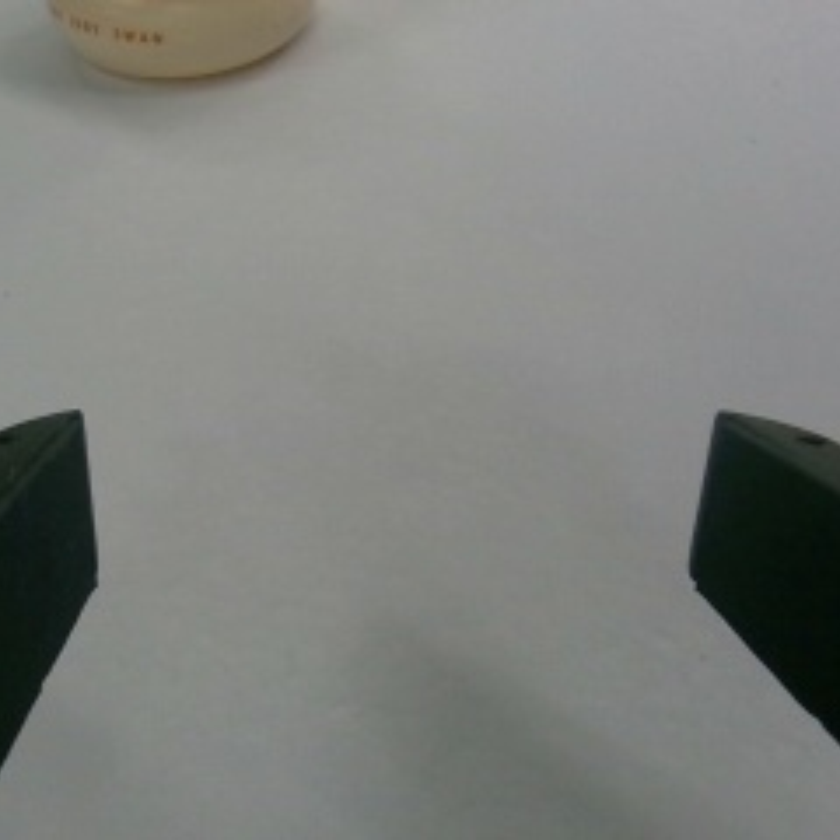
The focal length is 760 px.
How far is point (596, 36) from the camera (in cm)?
28.4
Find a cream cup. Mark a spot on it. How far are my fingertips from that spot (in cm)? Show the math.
Where the fingertips would meet: pixel (380, 463), depth: about 11.2 cm
Cream cup: pixel (180, 40), depth: about 25.7 cm
Forward = object depth - fingertip depth = 25.7 - 11.2 = 14.5 cm
Right of the fingertips: about -5.6 cm
Down from the fingertips: about -13.5 cm
Straight-line distance = sqrt(forward^2 + right^2 + down^2) = sqrt(14.5^2 + (-5.6)^2 + (-13.5)^2) = 20.6 cm
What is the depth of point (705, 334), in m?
0.192
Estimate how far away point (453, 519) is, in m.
0.163
